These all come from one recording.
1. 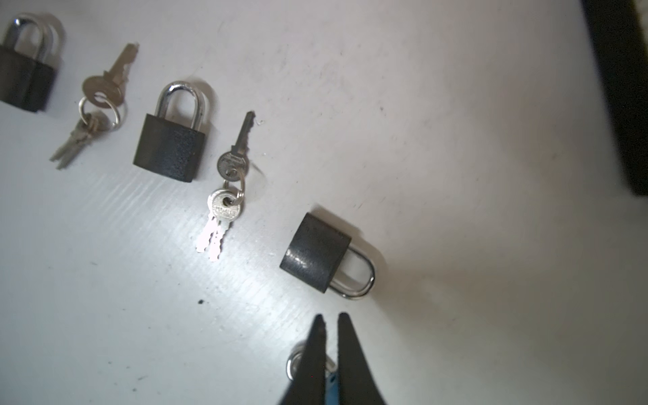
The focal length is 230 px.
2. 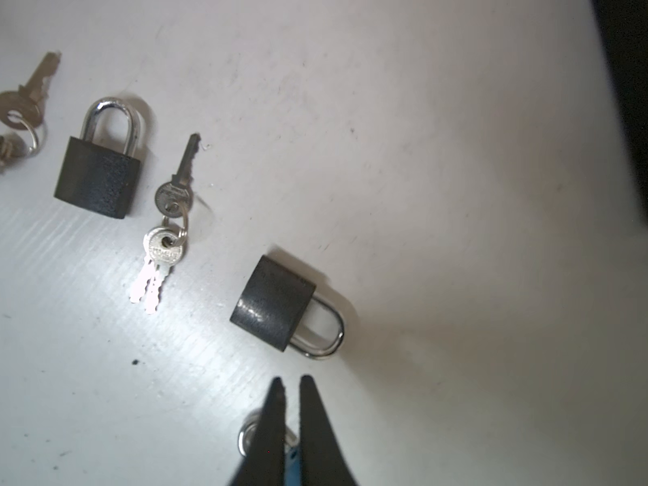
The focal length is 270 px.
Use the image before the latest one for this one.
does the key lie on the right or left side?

left

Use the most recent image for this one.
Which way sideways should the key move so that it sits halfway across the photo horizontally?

right

